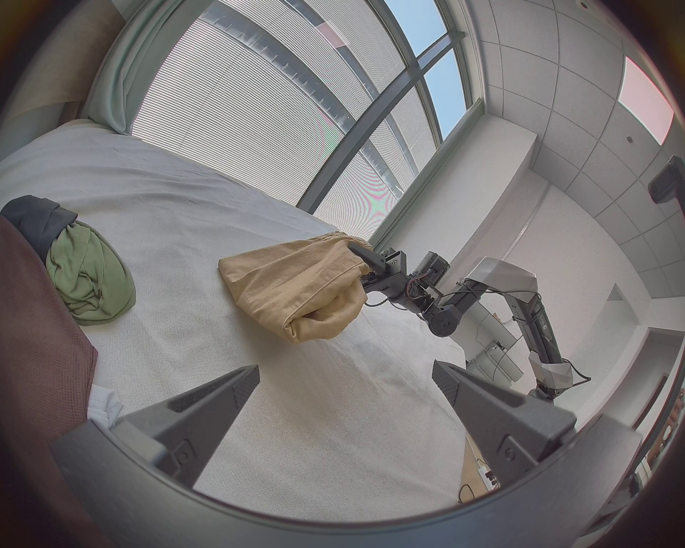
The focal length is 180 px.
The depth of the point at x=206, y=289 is 242mm.
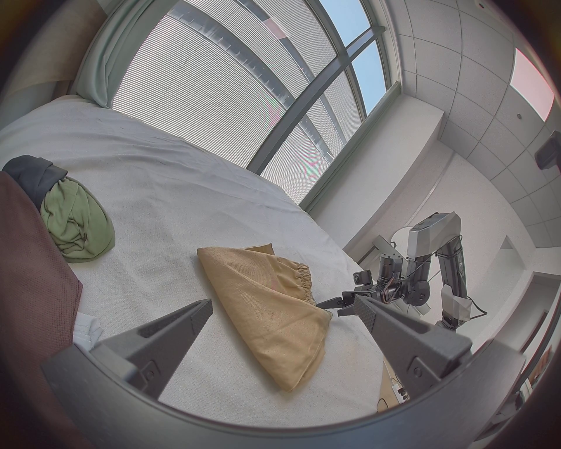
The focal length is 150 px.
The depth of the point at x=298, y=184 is 1949mm.
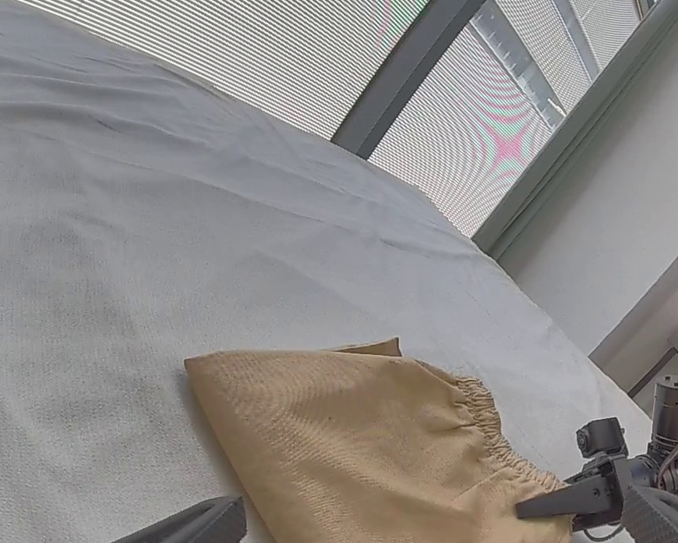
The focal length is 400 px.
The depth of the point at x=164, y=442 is 212mm.
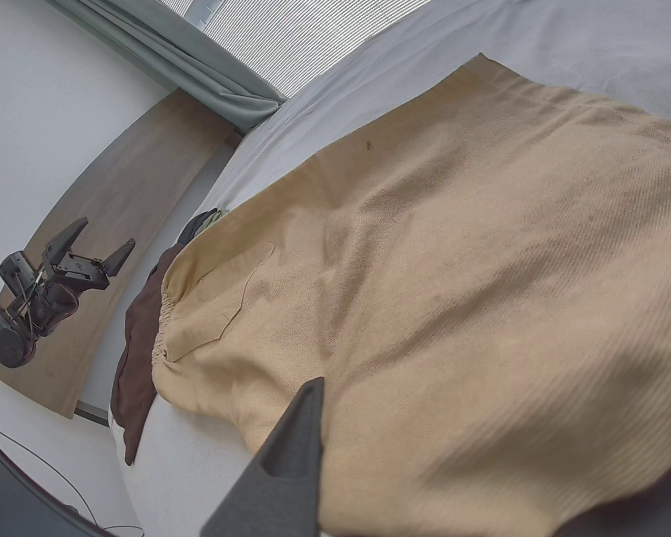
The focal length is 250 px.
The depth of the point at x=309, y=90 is 795mm.
